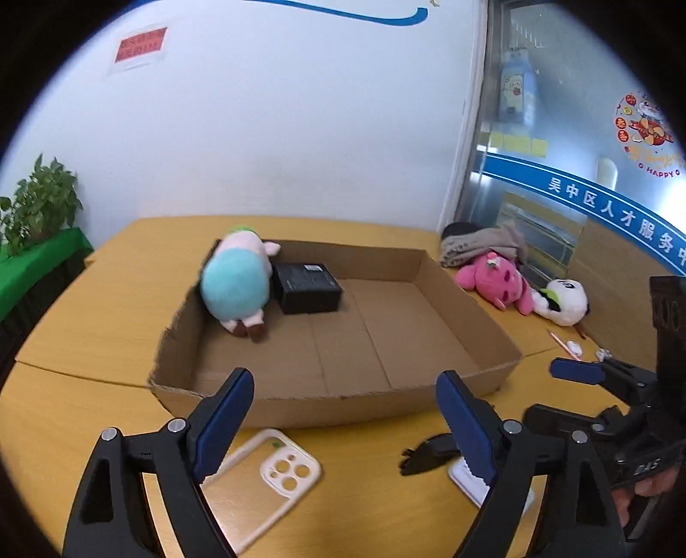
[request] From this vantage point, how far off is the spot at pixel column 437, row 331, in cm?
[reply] 45.8
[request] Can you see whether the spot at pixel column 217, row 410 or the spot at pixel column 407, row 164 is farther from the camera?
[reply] spot at pixel column 407, row 164
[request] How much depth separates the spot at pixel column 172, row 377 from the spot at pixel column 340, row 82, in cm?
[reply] 50.1
